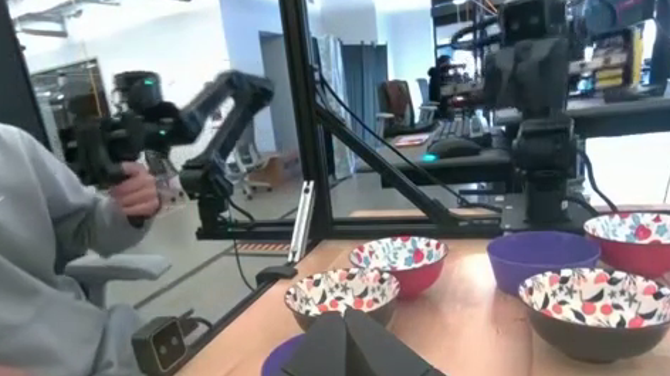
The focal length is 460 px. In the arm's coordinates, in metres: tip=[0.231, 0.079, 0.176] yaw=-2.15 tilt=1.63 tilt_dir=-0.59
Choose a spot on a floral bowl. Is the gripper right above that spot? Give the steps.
Floral bowl: at (355, 288)
Going straight down, the gripper lands: below the picture
Gap right in the picture ≈ 0.032 m
Gap up in the picture ≈ 0.388 m
Picture right, in the arm's axes = (cos(yaw), sin(yaw)) = (cos(-2.15), sin(-2.15)) = (-0.547, -0.837)
Picture up, in the arm's axes = (-sin(yaw), cos(yaw)) = (0.837, -0.547)
Move = gap right · picture right + gap up · picture up = 0.032 · (-0.547, -0.837) + 0.388 · (0.837, -0.547) = (0.307, -0.239) m
Target = tip + move = (0.231, 0.079) + (0.307, -0.239) = (0.538, -0.160) m
Distance to move = √(0.307² + (-0.239)²) = 0.389 m
Lined up (within 0.02 m)? 0.389 ≥ 0.02, so no
